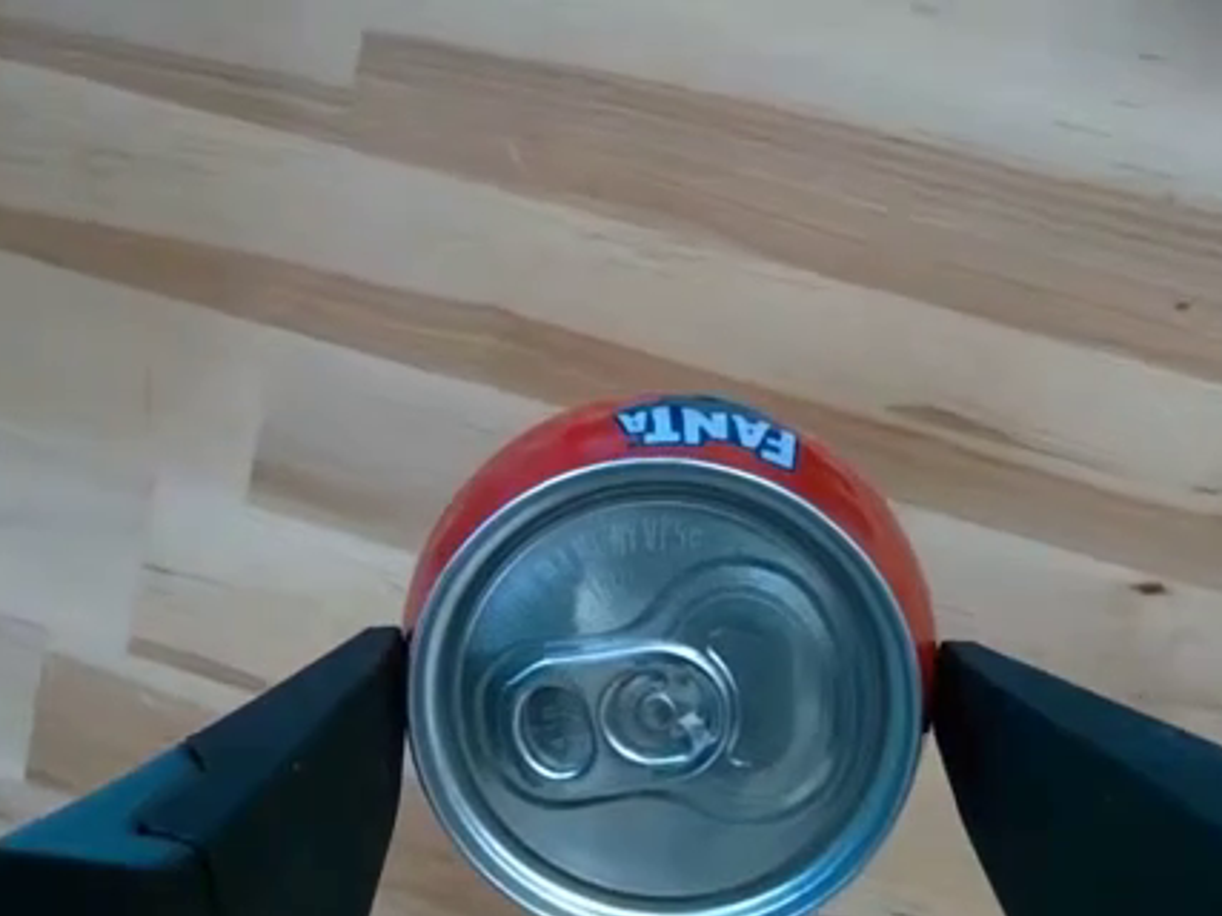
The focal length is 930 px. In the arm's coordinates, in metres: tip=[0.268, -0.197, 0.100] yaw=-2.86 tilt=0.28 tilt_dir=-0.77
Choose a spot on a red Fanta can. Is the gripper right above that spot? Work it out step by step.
Red Fanta can: at (668, 719)
Spot straight below the gripper: (694, 674)
Error right in the picture ~ -0.002 m
Error up in the picture ~ -0.001 m
Picture right, in the arm's axes = (cos(yaw), sin(yaw)) = (cos(-2.86), sin(-2.86)) = (-0.961, -0.278)
Picture up, in the arm's axes = (-sin(yaw), cos(yaw)) = (0.278, -0.961)
Move = error right * picture right + error up * picture up = -0.002 * (-0.961, -0.278) + (-0.001) * (0.278, -0.961) = (0.002, 0.002) m
Goal = tip + move = (0.268, -0.197) + (0.002, 0.002) = (0.270, -0.195) m
Length of the move = sqrt(0.002**2 + 0.002**2) = 0.003 m
Lined up (within 0.02 m)? 0.003 < 0.02, so yes
